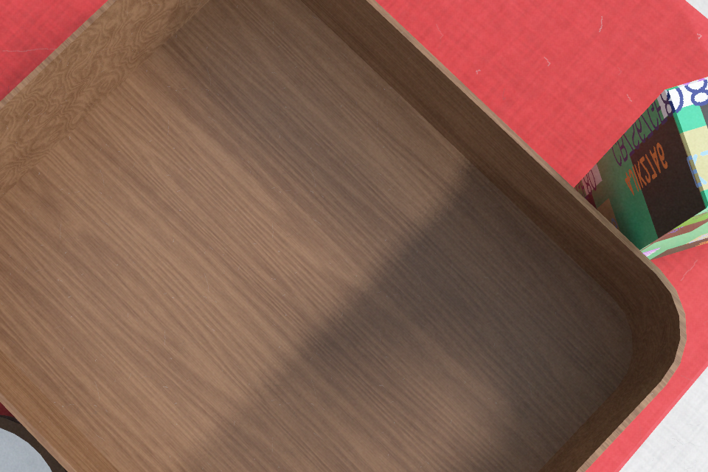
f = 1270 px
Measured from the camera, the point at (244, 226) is 558 mm away.
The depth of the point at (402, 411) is 546 mm.
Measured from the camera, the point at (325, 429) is 545 mm away.
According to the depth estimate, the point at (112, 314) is 551 mm from the camera.
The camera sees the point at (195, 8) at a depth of 568 mm.
